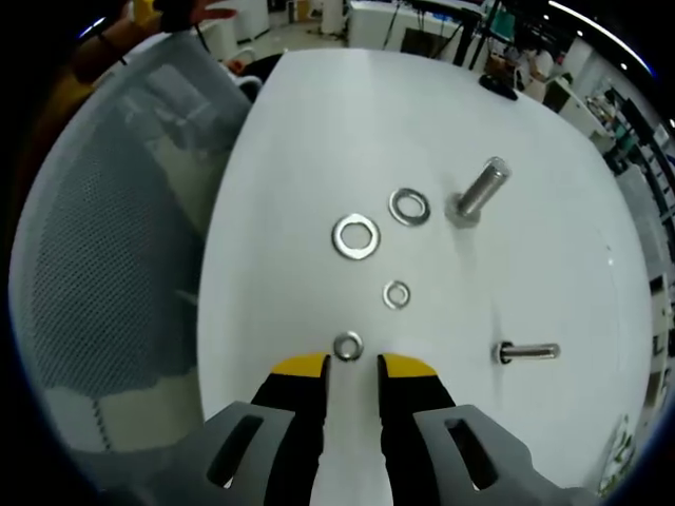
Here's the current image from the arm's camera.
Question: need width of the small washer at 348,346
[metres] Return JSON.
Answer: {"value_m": 0.019}

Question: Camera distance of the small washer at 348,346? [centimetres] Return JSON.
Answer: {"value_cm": 13.4}

